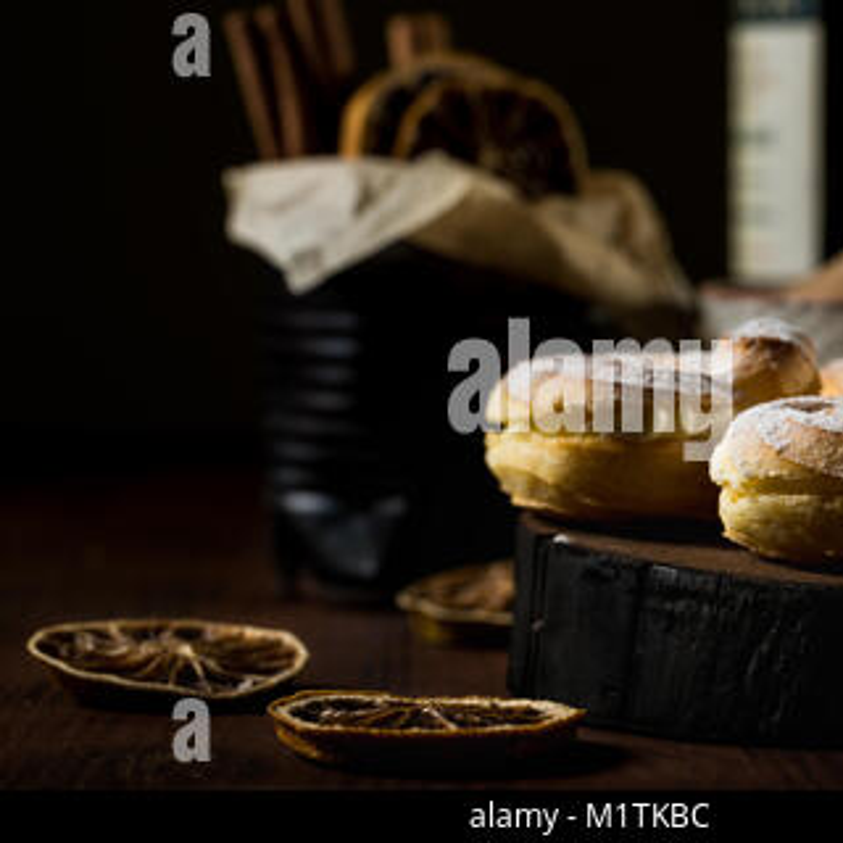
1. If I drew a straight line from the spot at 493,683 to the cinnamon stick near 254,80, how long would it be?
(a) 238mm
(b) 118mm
(a)
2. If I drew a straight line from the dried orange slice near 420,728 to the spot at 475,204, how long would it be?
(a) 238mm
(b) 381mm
(a)
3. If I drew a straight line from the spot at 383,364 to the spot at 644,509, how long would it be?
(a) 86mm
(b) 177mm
(b)
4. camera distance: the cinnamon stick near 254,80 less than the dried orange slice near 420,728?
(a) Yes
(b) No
(b)
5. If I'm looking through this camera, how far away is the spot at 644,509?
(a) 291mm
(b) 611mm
(b)
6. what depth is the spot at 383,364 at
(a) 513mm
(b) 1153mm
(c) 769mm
(c)
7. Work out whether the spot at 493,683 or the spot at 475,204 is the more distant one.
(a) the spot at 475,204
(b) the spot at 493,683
(a)
